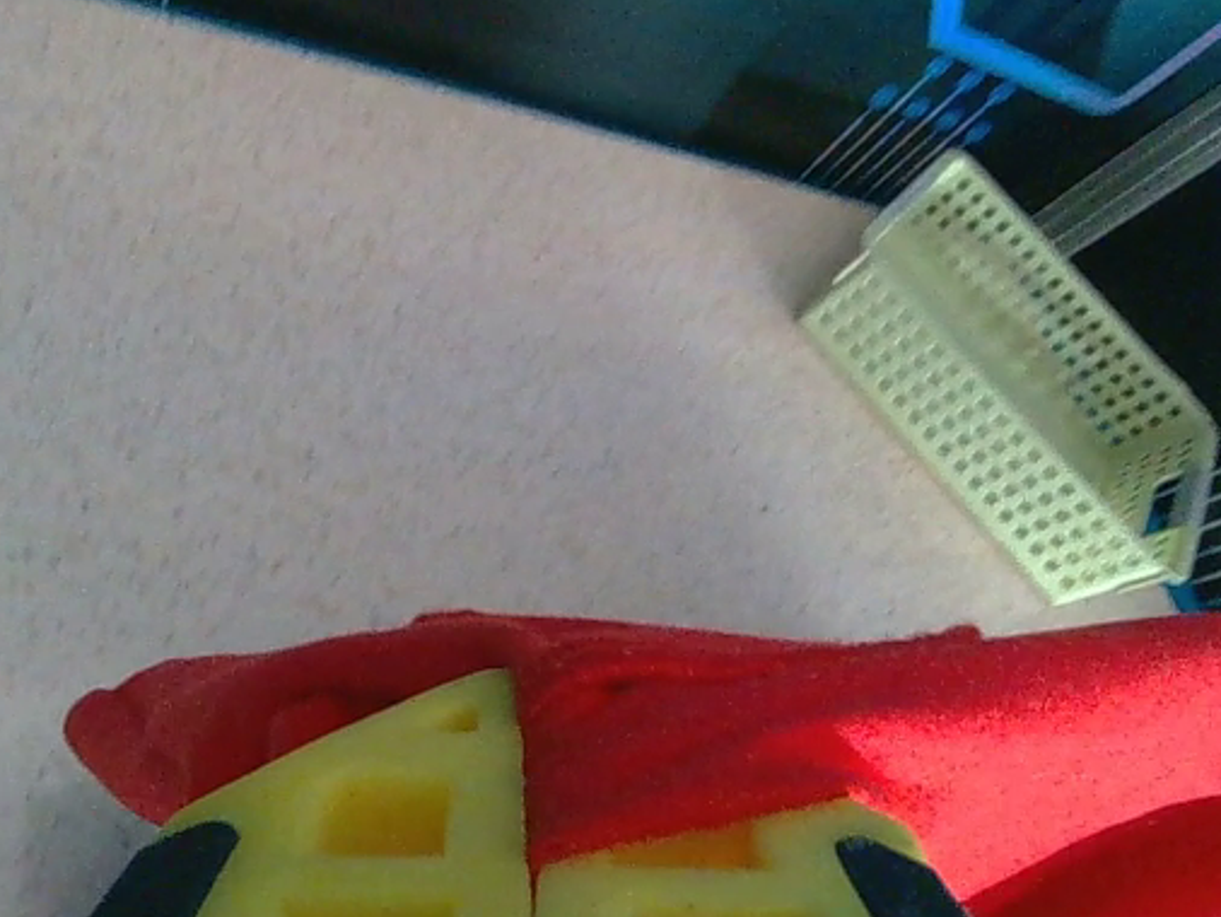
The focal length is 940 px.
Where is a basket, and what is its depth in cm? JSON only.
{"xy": [1113, 520], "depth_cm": 57.9}
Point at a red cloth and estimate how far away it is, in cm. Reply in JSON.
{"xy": [1091, 783], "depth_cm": 8.6}
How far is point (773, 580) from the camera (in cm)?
53.4
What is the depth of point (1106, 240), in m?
0.84
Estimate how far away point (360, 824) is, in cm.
7.2
